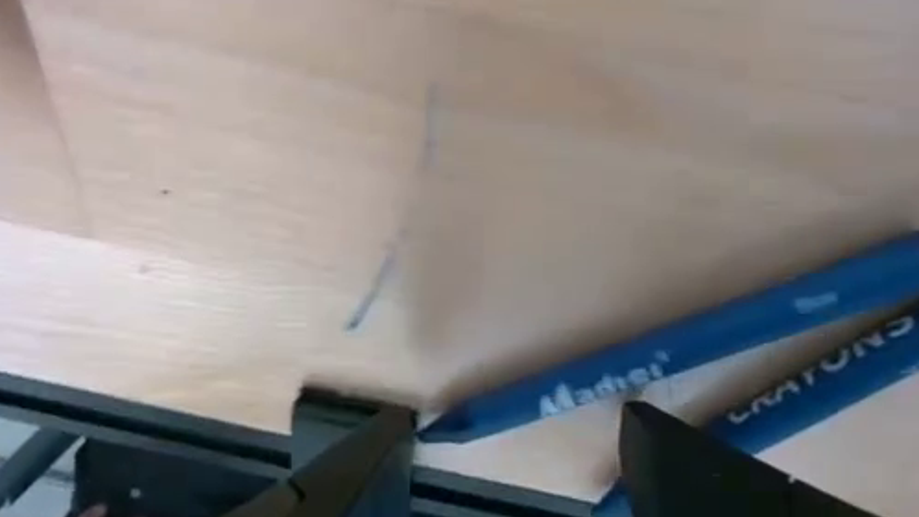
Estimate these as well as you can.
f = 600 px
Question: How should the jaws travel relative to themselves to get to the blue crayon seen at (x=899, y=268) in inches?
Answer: 1.9 to the right; 1.4 up; 0.8 back

